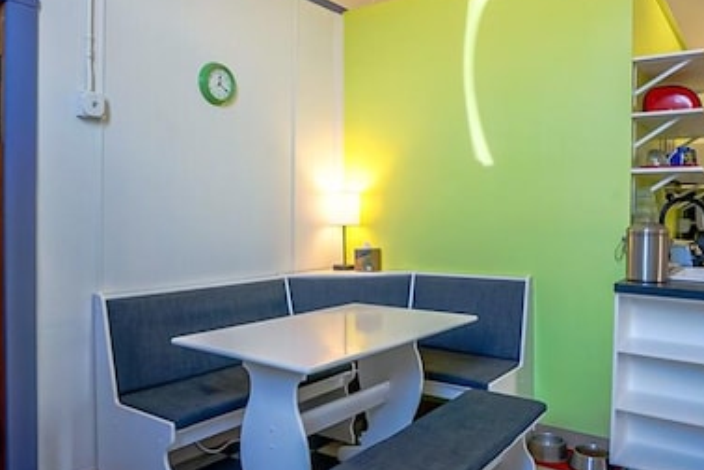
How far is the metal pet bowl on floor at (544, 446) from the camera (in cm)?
289.5
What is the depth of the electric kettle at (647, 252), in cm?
272.1
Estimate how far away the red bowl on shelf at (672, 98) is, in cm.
289.5
